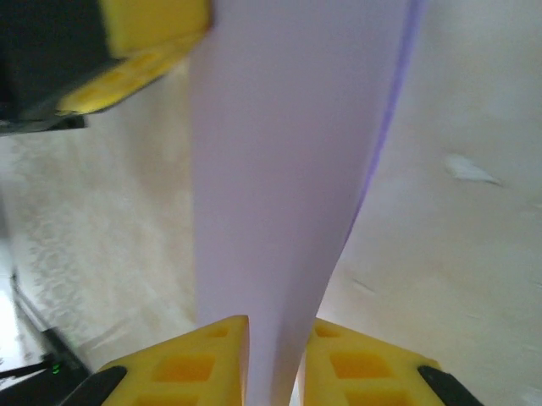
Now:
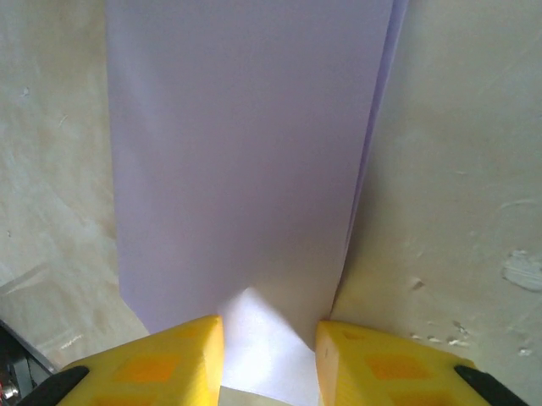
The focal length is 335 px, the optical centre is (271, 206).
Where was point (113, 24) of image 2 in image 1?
[196, 165]
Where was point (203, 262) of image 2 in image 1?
[267, 352]
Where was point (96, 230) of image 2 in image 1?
[178, 313]
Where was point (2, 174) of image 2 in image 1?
[104, 258]
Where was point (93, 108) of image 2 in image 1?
[178, 221]
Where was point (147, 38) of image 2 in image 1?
[221, 178]
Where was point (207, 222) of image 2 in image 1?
[270, 320]
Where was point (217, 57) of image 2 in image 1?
[274, 200]
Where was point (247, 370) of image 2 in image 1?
out of view
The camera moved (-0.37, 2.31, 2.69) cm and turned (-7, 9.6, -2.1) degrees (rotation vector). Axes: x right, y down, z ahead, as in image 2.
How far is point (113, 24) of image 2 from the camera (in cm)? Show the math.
In image 1: (196, 165)
Lens distortion: small
Corrected for the turn = (196, 165) rotated by (7, -9.6, 2.1) degrees = (134, 115)
Disparity in y = 115 - 24 = 91 px
Pixels from centre = 115 - 206 = -91 px
Depth = (focal length * move down - pixels from centre * move ahead) / disparity = (335 * 2.31 - (-91) * 2.69) / 91 = (773.85 - (-244.79)) / 91 = 1018.64 / 91 = 11.2 cm
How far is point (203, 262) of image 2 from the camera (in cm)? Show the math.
In image 1: (267, 352)
Lens distortion: small
Corrected for the turn = (267, 352) rotated by (7, -9.6, 2.1) degrees = (207, 306)
Disparity in y = 306 - 262 = 44 px
Pixels from centre = 306 - 206 = 100 px
Depth = (focal length * move down - pixels from centre * move ahead) / disparity = (335 * 2.31 - 100 * 2.69) / 44 = (773.85 - 269) / 44 = 504.85 / 44 = 11.5 cm
